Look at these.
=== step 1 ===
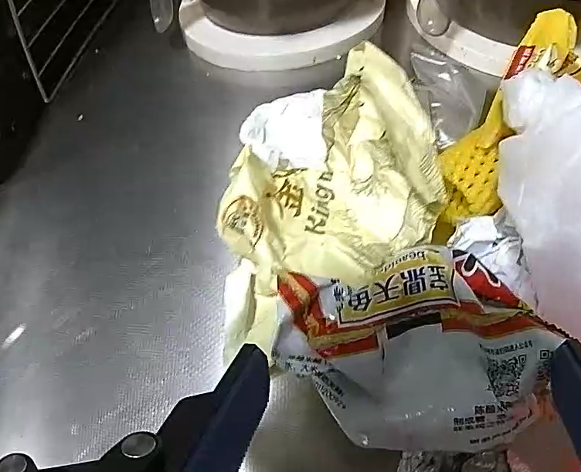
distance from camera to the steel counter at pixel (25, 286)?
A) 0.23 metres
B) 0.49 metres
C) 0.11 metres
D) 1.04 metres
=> A
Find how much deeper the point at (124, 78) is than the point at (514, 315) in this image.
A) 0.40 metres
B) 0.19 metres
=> B
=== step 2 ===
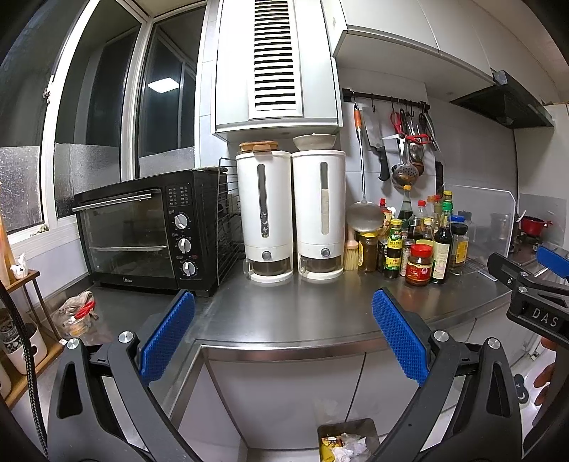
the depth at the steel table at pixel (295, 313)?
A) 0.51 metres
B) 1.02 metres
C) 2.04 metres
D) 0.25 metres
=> A
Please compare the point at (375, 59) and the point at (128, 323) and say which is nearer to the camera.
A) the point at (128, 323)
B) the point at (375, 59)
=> A
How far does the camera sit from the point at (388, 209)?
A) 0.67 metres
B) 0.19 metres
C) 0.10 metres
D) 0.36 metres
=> A
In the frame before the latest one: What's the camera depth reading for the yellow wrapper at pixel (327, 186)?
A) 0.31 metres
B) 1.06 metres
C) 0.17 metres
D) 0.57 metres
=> C
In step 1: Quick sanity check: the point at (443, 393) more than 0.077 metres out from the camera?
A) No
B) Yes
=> B
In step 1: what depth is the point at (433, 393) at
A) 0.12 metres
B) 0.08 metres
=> A
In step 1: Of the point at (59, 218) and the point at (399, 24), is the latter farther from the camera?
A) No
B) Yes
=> B
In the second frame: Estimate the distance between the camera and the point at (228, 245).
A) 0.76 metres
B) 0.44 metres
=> A
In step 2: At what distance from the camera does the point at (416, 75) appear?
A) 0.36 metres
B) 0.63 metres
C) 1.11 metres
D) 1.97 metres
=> B
